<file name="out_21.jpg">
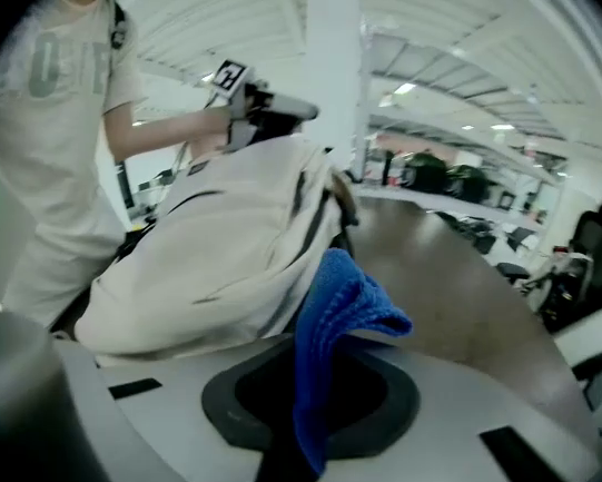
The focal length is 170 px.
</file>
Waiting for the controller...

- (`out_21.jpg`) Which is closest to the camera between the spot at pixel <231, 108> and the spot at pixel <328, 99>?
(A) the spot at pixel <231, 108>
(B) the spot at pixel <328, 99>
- (A) the spot at pixel <231, 108>
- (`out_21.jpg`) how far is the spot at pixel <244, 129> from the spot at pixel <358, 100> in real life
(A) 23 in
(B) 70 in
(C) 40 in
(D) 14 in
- (A) 23 in
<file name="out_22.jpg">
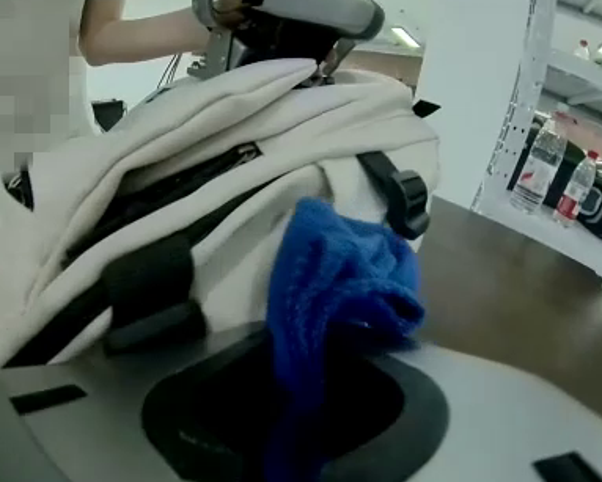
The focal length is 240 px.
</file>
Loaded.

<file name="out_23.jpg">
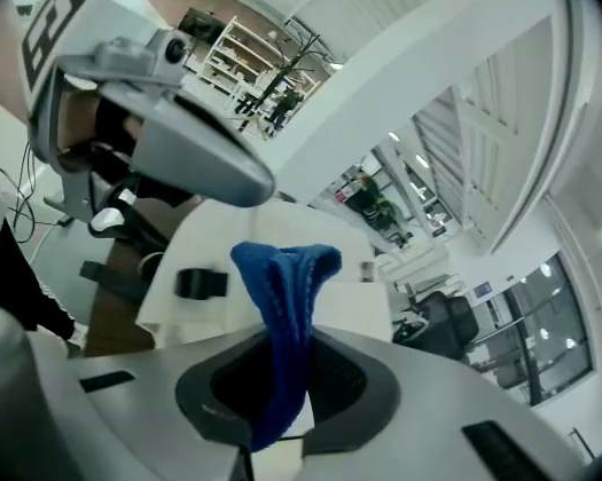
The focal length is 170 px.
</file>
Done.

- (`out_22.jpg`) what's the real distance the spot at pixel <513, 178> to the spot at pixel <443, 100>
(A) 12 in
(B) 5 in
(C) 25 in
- (A) 12 in
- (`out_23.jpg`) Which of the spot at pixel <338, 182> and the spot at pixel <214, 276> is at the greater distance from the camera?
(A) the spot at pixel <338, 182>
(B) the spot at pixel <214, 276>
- (A) the spot at pixel <338, 182>
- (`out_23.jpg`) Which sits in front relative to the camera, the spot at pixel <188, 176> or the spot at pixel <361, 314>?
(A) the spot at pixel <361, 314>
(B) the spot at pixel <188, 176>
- (B) the spot at pixel <188, 176>
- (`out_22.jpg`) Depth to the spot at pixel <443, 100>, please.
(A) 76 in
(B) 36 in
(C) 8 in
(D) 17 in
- (D) 17 in
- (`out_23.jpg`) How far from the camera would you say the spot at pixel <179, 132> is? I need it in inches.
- 2 in.
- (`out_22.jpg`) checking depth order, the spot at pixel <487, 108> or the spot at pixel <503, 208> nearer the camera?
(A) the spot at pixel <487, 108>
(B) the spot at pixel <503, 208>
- (A) the spot at pixel <487, 108>
